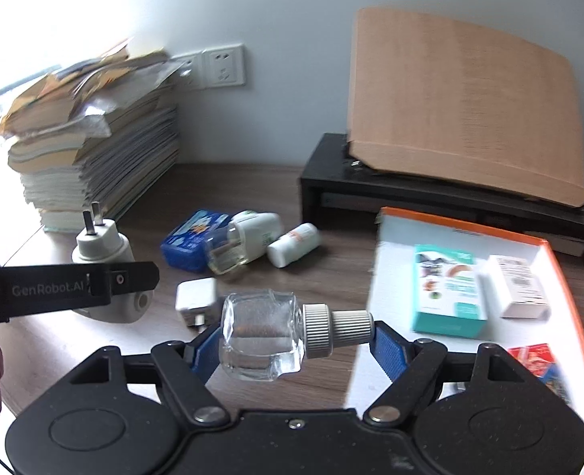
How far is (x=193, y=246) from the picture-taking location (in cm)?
33.2

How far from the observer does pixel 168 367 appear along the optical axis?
0.073 metres

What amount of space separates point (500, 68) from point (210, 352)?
0.494 metres

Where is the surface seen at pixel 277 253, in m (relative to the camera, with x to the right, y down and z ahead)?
(-0.016, 0.018, 0.331)

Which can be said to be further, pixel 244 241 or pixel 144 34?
pixel 144 34

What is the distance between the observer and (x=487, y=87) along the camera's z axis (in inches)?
12.56

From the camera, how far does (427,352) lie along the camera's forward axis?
8.1 cm

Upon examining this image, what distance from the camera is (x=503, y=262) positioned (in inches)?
11.18

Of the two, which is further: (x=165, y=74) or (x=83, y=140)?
(x=165, y=74)

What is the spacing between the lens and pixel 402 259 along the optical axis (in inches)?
13.39

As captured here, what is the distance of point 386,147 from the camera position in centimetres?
34.7

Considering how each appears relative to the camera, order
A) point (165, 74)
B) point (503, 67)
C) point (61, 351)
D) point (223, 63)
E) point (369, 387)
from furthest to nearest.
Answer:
1. point (223, 63)
2. point (165, 74)
3. point (503, 67)
4. point (61, 351)
5. point (369, 387)

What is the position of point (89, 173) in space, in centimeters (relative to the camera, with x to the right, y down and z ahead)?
(-30.4, -10.0, 37.0)

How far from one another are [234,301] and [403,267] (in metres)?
0.251

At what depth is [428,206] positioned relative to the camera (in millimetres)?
341

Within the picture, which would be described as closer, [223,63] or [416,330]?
[416,330]

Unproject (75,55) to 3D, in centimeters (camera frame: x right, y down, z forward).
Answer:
(-57.0, -49.2, 52.4)

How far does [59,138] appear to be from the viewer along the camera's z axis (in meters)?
0.320

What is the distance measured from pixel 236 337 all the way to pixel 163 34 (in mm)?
642

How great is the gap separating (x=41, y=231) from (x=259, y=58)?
1.813 ft

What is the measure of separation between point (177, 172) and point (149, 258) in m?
0.290

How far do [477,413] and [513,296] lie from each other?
0.274 meters

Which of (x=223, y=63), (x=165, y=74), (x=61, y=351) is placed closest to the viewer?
(x=61, y=351)
